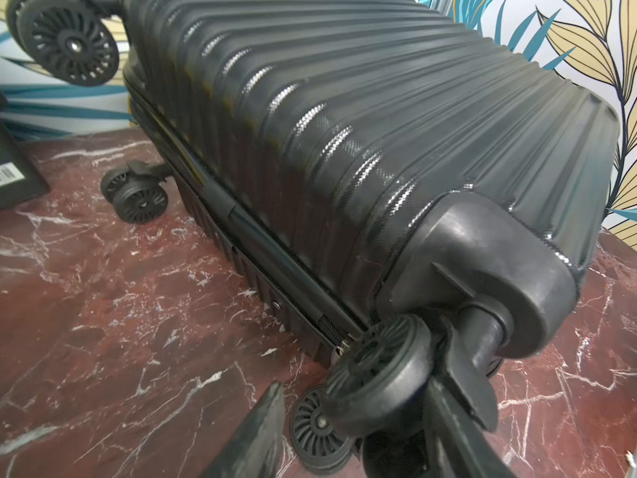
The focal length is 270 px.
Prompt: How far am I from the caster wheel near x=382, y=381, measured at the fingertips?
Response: 0.5 inches

